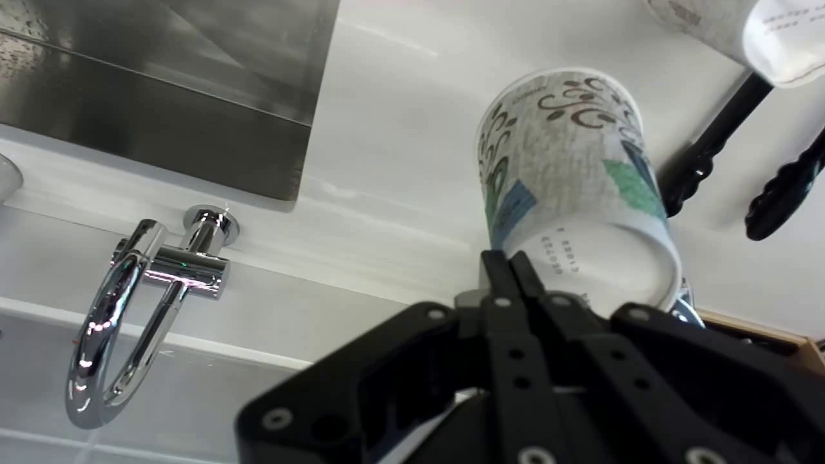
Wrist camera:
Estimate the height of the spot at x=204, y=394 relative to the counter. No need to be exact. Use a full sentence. The spot at x=204, y=394 is 5 inches above the counter.
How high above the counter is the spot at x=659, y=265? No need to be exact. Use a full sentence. Relative to the counter, the height of the spot at x=659, y=265 is 9 inches.
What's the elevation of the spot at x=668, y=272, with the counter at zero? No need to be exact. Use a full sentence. Relative to the counter, the height of the spot at x=668, y=272 is 9 inches.
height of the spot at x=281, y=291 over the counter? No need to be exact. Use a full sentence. The spot at x=281, y=291 is 1 inch above the counter.
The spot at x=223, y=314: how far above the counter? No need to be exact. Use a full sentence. Relative to the counter, the height of the spot at x=223, y=314 is 3 inches.
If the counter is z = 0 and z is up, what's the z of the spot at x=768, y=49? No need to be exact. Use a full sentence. Relative to the counter, the height of the spot at x=768, y=49 is 4 inches.
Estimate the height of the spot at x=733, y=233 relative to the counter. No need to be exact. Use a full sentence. Relative to the counter, the height of the spot at x=733, y=233 is 0 inches.
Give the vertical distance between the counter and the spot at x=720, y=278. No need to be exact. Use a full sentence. The spot at x=720, y=278 is 0 inches above the counter.
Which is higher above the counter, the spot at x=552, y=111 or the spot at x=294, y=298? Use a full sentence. The one that's higher is the spot at x=552, y=111.
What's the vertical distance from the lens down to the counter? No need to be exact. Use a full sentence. The lens's height over the counter is 14 inches.
